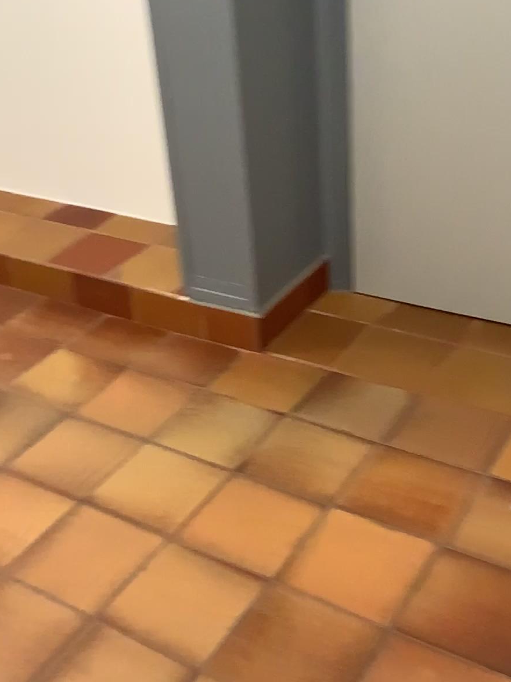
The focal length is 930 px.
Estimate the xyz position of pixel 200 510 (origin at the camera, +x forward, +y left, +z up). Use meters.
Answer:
(2.01, 0.12, -0.37)

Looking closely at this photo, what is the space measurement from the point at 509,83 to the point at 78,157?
4.87 ft

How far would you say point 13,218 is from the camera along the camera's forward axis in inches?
125

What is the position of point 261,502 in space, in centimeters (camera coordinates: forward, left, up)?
(202, -1, -35)

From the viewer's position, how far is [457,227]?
8.20ft

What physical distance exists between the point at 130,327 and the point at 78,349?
0.17 metres

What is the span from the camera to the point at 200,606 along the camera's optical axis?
5.79 feet

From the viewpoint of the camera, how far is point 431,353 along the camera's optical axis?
97.5 inches

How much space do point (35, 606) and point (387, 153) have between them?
58.1 inches

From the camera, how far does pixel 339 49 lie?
242 cm

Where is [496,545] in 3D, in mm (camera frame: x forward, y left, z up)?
(1859, -482, -409)

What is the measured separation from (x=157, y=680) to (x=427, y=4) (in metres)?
1.65

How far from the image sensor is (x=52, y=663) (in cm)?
167

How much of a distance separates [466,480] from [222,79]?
1.08m

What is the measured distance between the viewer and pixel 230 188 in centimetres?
233

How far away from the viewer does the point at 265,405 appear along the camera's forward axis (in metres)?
2.33

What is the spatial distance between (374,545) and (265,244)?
3.16 feet

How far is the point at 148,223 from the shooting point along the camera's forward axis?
3019mm
